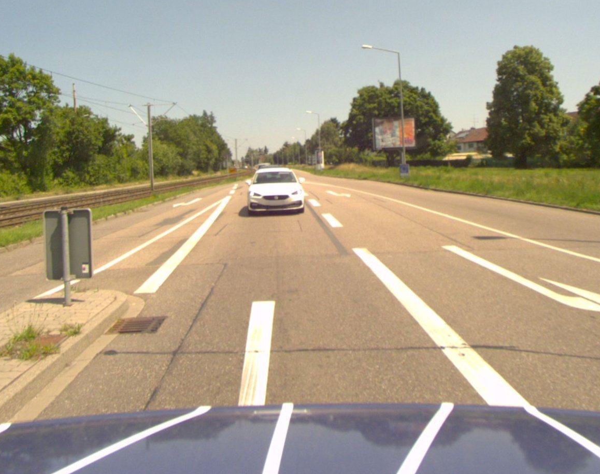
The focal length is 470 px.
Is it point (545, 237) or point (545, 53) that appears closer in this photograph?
point (545, 237)

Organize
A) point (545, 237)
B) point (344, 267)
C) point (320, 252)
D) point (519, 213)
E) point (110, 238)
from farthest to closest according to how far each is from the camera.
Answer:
point (519, 213), point (110, 238), point (545, 237), point (320, 252), point (344, 267)

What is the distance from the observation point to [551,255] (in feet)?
27.3

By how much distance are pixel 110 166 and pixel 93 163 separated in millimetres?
4124

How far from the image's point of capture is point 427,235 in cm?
1062

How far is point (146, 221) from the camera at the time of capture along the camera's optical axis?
1613 centimetres

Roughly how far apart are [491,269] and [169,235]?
7.98 meters

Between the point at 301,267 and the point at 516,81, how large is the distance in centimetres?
5618

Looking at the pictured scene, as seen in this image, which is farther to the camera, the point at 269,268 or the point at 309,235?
the point at 309,235

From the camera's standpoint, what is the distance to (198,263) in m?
8.41

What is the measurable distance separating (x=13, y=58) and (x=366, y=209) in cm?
3454

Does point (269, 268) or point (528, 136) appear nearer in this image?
point (269, 268)

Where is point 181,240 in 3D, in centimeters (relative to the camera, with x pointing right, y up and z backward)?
(-283, -5, -1126)

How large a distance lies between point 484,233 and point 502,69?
53090 mm

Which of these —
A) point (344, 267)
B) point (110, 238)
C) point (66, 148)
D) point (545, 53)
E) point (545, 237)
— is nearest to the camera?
point (344, 267)

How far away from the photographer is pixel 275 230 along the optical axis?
473 inches

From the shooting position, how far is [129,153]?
60.8 m

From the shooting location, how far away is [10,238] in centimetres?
1198

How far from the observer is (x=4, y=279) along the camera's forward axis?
26.7 feet

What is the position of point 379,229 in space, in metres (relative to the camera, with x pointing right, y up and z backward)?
(1.92, 0.23, -11.73)

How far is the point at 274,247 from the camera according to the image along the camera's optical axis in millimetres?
9627

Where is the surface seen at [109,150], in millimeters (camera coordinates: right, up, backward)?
(-22703, 10356, -54533)

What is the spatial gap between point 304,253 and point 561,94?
56.7 m
